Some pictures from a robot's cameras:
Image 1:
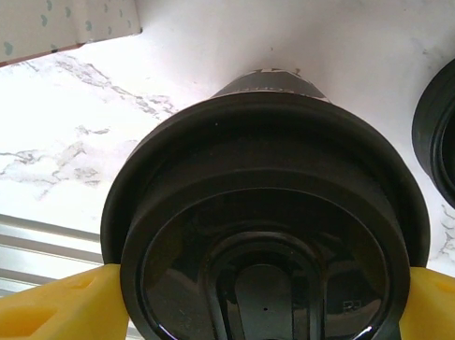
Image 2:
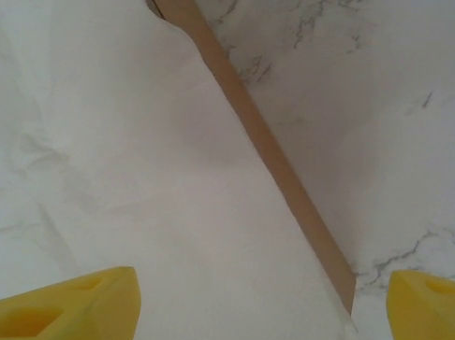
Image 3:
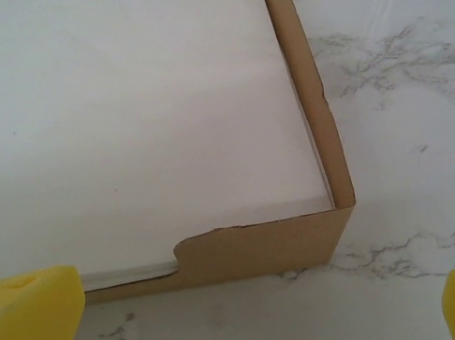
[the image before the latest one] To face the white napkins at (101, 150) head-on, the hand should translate 0.059 meters to the left and 0.012 meters up.
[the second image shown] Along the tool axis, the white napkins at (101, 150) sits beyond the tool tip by 0.051 meters.
